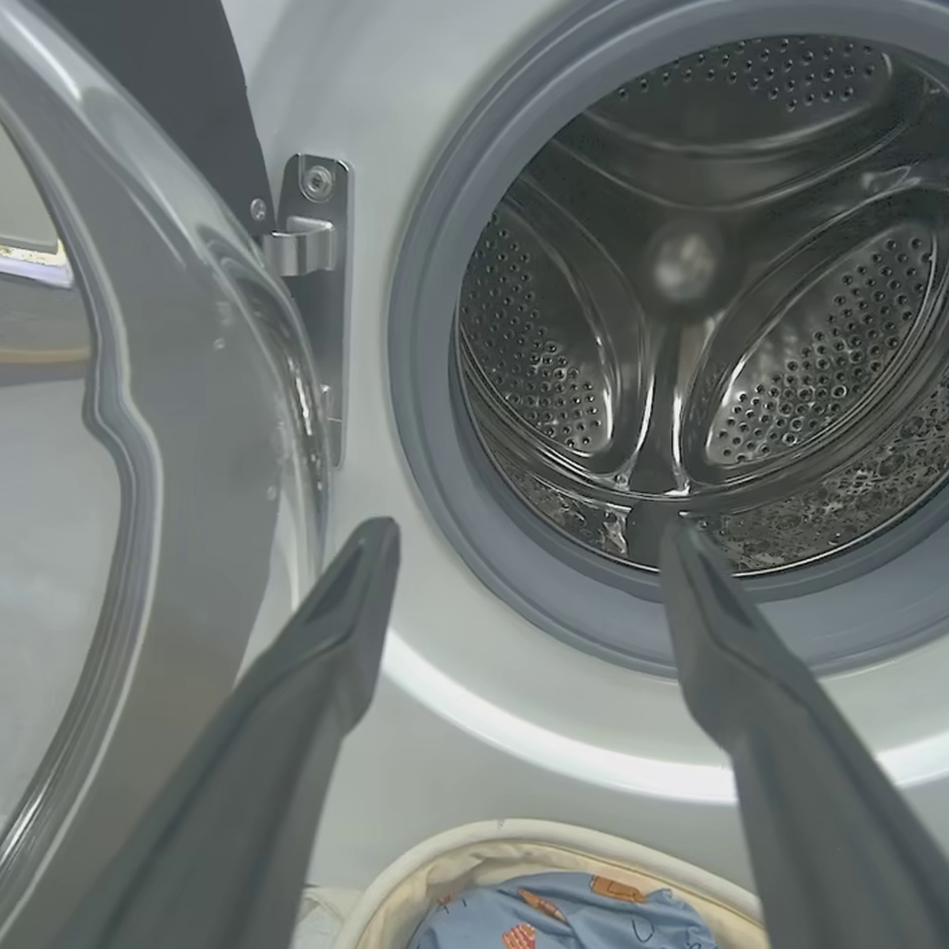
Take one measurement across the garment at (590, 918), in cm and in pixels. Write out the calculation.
True span ~ 15.2 cm
Endpoints: (424, 918), (700, 918)
Span in the image = 700 - 424 = 276 px
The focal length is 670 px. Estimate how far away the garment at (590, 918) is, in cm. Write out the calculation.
Distance = focal length * true span / span in the image = 670 * 15.2 / 276 = 36.9 cm
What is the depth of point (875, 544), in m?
0.380
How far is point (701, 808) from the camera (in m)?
0.399
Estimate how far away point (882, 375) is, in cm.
65.2
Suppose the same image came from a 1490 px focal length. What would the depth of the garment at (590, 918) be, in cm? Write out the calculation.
Distance = focal length * true span / span in the image = 1490 * 15.2 / 276 = 82.1 cm
